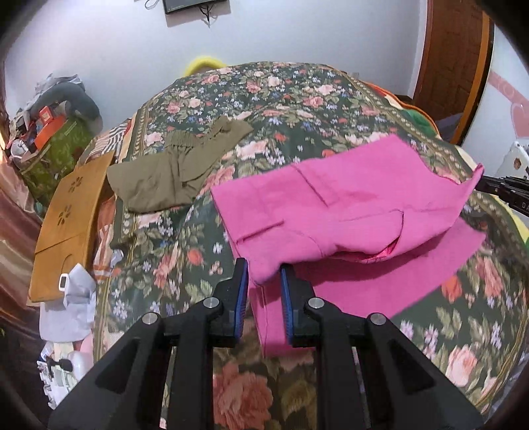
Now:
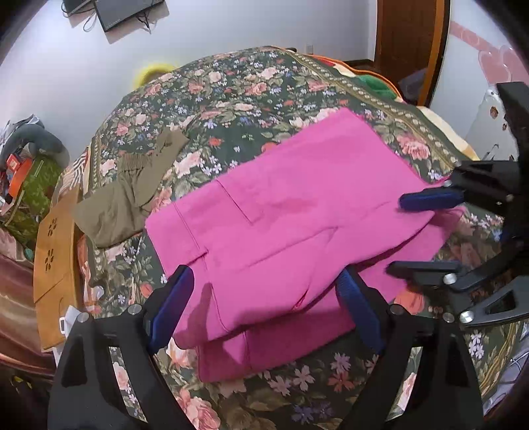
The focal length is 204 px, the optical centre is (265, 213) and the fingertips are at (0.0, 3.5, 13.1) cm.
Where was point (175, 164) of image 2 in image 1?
[237, 148]
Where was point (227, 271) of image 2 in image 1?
[309, 241]
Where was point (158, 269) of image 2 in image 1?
[213, 237]
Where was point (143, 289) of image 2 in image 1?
[191, 255]
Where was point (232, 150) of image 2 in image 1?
[296, 148]
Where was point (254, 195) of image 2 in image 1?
[331, 182]
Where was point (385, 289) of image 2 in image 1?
[435, 274]
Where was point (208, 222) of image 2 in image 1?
[284, 199]
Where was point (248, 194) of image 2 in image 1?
[325, 181]
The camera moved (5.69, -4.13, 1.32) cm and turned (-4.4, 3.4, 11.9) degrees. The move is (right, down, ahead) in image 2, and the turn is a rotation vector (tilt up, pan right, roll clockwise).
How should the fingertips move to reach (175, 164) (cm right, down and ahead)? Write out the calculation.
Match in image 1: (237, 148)
Lens distortion: too large to triangulate
Depth ≈ 30.6 cm
Right of the camera ≈ -14.7 cm
Down from the camera ≈ -8.0 cm
From the fingertips = (right, down, depth) - fingertips = (-14.7, -8.0, 30.6) - (0.0, 3.5, 13.1) = (-14.7, -11.5, 17.5) cm
Between the fingers? no
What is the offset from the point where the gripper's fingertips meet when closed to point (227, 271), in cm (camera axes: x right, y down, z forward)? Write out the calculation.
Match in image 1: (309, 241)
Lens distortion: small
Corrected for the turn = (309, 241) rotated by (4.4, -3.4, -11.9) degrees = (299, 217)
Shift in x = 299 - 227 = 72 px
Pixels from centre = 299 - 265 = 34 px
Depth = (focal length · move right - pixels from centre · move ahead) / shift = (204 · 5.69 - 34 · 1.32) / 72 = (1160.76 - 44.88) / 72 = 1115.88 / 72 = 15.5 cm
Right of the camera ≈ -3.0 cm
Down from the camera ≈ 4.6 cm
From the fingertips = (right, down, depth) - fingertips = (-3.0, 4.6, 15.5) - (0.0, 3.5, 13.1) = (-3.0, 1.1, 2.4) cm
Between the fingers? no
